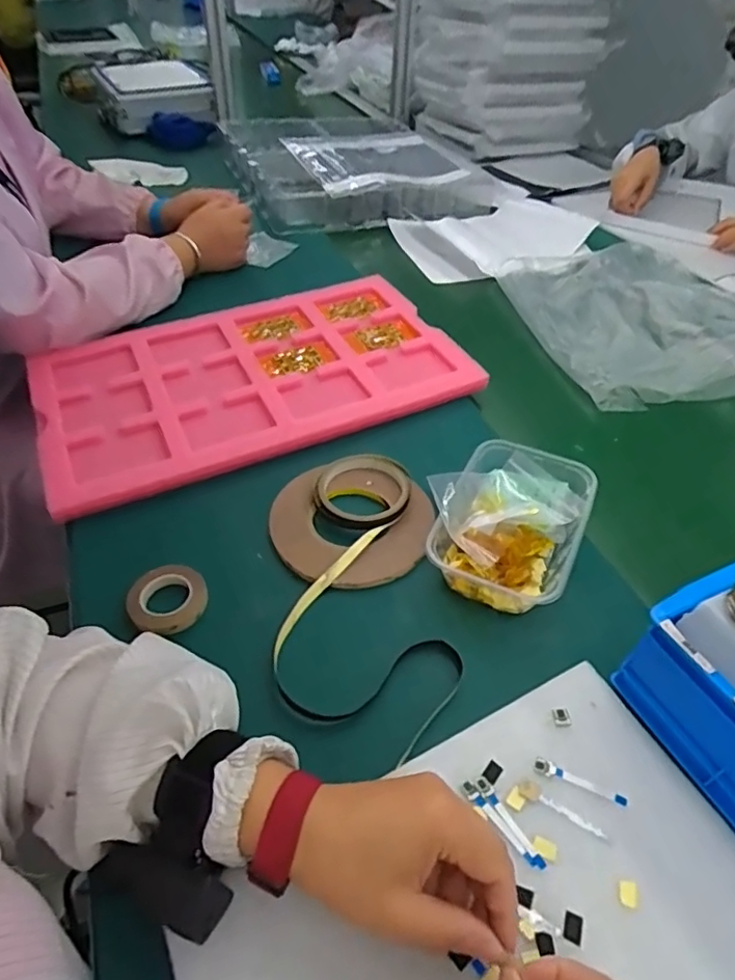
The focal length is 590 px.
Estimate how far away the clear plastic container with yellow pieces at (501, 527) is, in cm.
52.7
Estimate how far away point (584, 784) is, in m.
0.389
